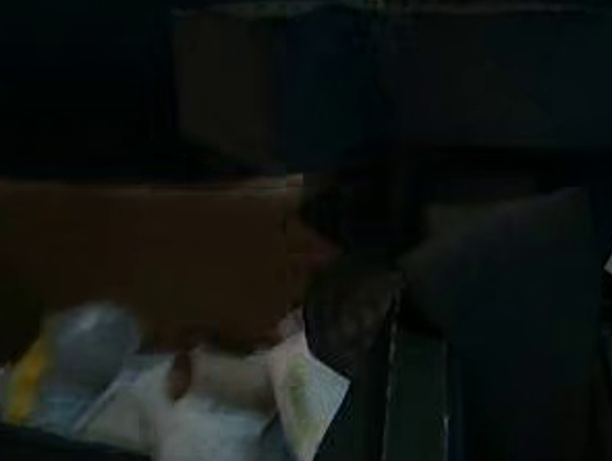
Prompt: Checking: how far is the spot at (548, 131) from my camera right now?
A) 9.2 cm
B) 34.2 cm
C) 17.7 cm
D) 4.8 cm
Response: A) 9.2 cm

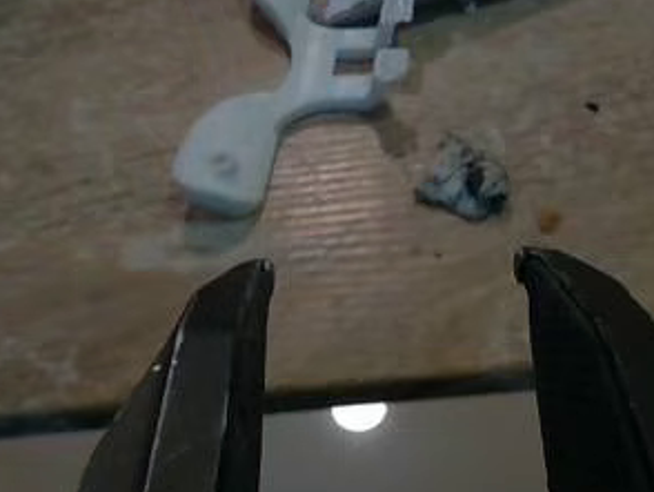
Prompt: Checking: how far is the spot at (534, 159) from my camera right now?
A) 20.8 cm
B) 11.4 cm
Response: A) 20.8 cm

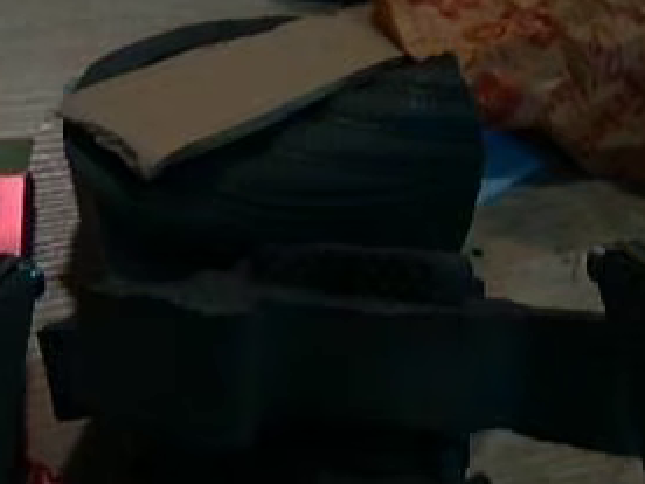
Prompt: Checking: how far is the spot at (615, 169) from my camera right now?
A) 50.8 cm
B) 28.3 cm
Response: B) 28.3 cm

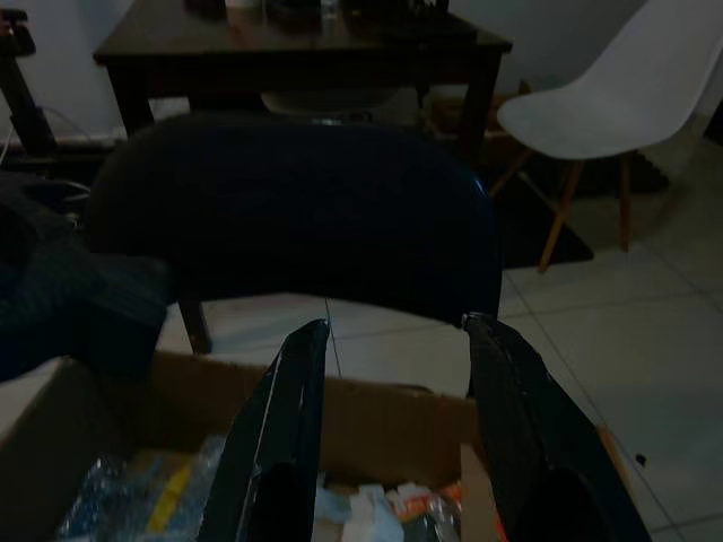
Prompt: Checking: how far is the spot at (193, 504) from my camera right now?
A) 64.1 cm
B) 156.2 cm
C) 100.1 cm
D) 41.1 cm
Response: D) 41.1 cm

